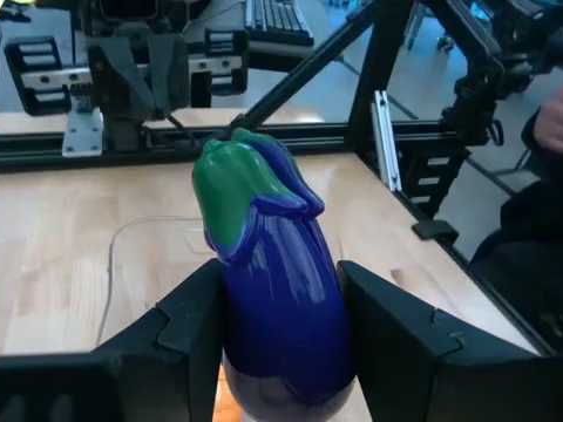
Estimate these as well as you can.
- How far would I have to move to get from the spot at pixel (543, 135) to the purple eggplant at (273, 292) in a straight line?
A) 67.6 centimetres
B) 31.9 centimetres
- A) 67.6 centimetres
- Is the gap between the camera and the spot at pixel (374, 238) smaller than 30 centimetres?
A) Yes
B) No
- B) No
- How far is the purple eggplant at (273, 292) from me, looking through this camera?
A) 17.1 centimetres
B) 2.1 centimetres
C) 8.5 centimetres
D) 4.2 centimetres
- C) 8.5 centimetres
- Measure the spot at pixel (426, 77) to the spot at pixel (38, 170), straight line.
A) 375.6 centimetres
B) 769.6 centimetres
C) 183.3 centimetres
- A) 375.6 centimetres
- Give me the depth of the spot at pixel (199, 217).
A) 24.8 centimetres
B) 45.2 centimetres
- B) 45.2 centimetres
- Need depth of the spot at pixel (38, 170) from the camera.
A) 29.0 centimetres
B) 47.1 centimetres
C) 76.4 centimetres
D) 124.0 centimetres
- B) 47.1 centimetres
